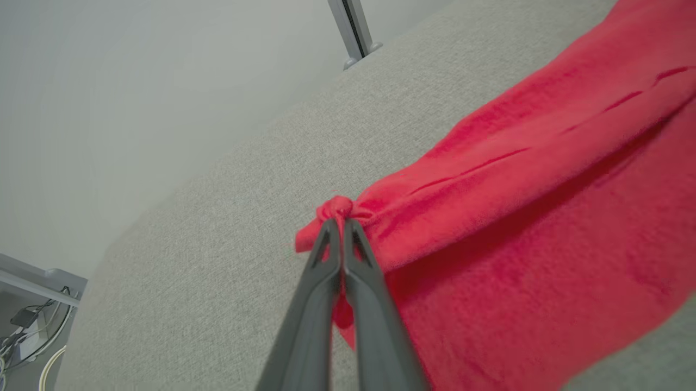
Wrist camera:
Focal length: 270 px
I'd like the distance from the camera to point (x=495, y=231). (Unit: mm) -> It's roughly 125 millimeters from the lens.
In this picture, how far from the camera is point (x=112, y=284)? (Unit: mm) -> 279 millimeters or so.
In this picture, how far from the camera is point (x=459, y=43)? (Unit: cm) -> Close to 25.0 centimeters.
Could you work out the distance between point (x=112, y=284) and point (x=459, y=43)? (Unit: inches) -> About 17.3 inches apart.
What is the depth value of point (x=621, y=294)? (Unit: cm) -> Point (x=621, y=294) sits about 9.9 centimeters away.
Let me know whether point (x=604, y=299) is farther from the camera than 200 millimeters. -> no
